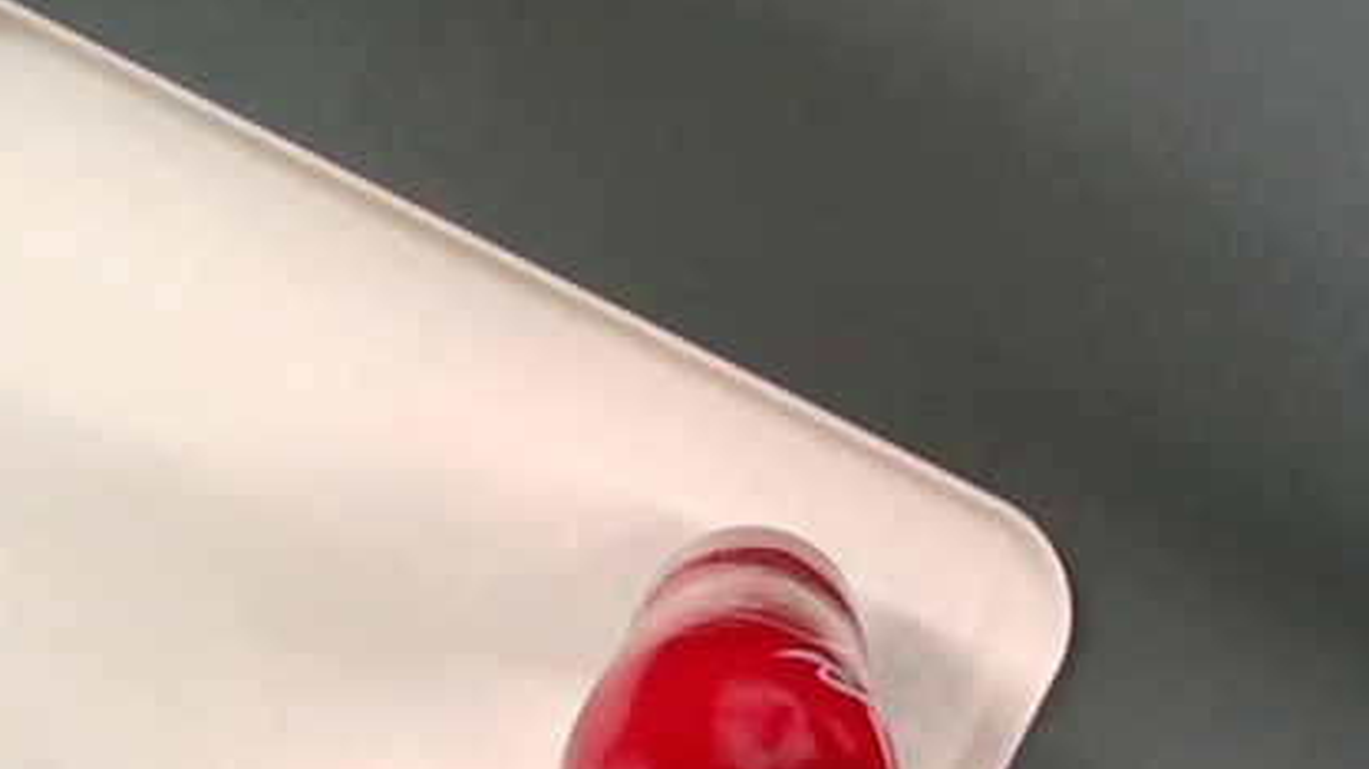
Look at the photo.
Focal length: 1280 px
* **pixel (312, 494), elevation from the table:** 0 cm.
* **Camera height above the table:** 35 cm.
